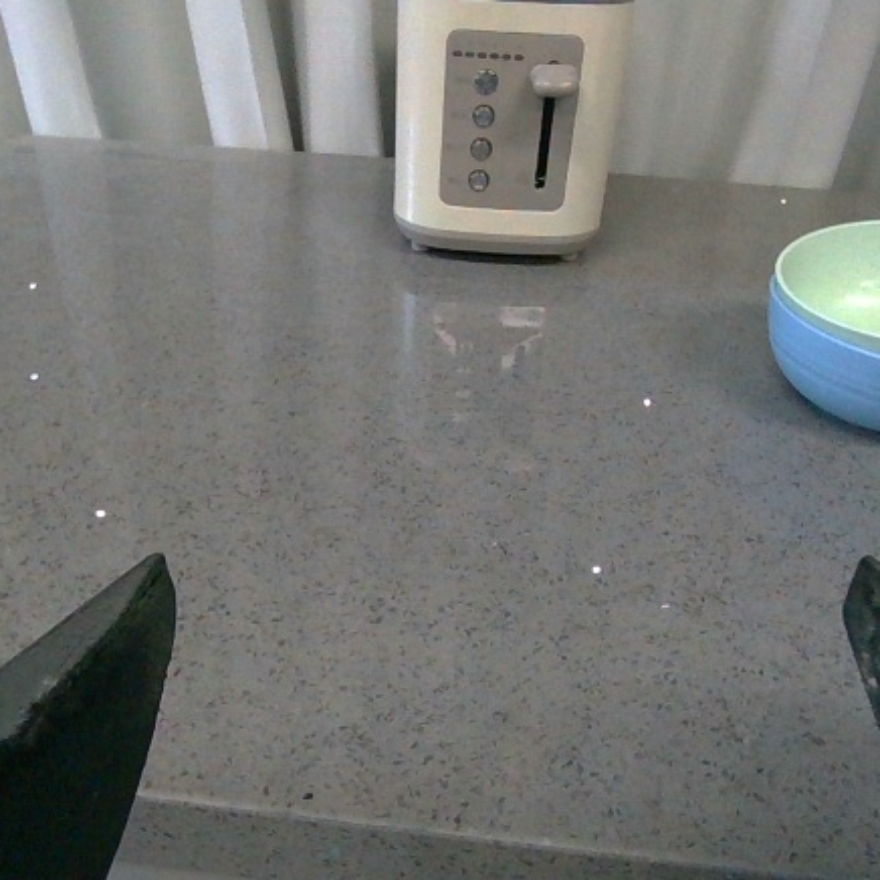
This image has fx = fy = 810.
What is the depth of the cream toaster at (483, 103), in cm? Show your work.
True size ~ 14.8 cm
Edges: (396, 98), (617, 111)
Apparent size = sqrt((617 - 396)**2 + (111 - 98)**2) = 221 px
Depth = focal length * true size / apparent size = 810 * 14.8 / 221 = 54.2 cm
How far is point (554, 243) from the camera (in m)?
0.57
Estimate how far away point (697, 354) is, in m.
0.48
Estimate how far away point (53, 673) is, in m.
0.08
